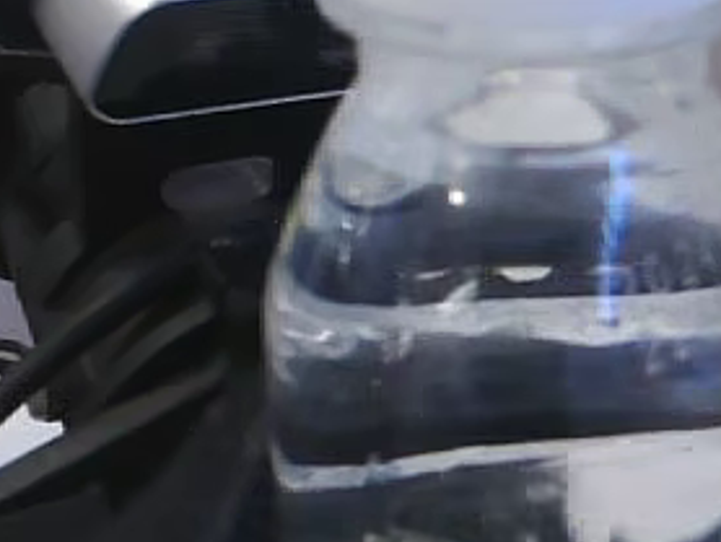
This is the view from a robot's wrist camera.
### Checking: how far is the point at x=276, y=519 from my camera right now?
around 9.8 cm

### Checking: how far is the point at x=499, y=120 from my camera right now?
around 8.6 cm

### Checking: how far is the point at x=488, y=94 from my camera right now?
around 8.6 cm

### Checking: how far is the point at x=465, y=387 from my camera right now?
around 8.7 cm

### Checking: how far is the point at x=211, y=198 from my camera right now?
around 24.9 cm

